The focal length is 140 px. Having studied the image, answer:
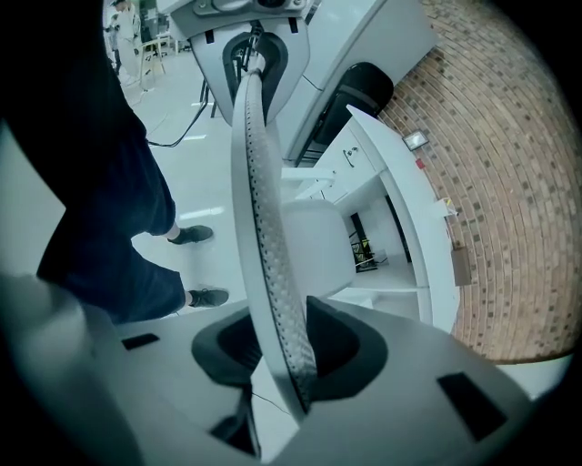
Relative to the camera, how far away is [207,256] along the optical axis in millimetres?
758

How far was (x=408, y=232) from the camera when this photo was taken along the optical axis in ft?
1.40

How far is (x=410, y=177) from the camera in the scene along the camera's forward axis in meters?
0.48

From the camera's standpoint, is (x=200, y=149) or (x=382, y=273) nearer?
(x=382, y=273)

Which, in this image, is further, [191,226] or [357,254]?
[357,254]

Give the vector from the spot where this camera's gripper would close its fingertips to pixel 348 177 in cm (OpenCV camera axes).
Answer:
(30.9, -33.0, 53.9)

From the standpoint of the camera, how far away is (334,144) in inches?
26.46

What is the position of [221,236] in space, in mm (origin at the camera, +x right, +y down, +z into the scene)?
(-436, 33, 820)

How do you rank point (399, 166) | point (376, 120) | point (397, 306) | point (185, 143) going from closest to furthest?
point (399, 166), point (376, 120), point (397, 306), point (185, 143)

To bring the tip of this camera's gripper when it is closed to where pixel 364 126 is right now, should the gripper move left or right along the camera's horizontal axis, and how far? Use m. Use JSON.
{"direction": "right", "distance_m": 0.319}

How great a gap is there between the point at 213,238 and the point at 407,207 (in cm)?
98.6

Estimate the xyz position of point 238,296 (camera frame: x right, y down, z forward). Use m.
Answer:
(-0.310, 0.396, 0.757)

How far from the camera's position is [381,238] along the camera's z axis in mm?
959

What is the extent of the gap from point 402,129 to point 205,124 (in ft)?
5.52

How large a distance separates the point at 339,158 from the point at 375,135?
0.742 ft

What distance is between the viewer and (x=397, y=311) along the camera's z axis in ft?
2.26

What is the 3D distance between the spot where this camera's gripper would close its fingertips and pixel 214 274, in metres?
0.81

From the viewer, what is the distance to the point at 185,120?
0.94m

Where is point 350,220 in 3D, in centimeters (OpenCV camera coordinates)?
(57.3, -9.8, 123.0)

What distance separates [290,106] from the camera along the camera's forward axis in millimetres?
818

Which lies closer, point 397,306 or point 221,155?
point 397,306

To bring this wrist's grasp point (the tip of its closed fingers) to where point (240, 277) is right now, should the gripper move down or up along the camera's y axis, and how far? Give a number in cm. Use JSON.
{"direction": "down", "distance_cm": 23.2}

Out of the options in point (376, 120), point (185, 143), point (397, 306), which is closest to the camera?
point (376, 120)

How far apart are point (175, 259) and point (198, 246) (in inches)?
6.77

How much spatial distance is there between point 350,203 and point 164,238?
120.8 centimetres

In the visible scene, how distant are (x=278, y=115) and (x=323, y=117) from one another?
52.1 centimetres

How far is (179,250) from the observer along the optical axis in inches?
27.65
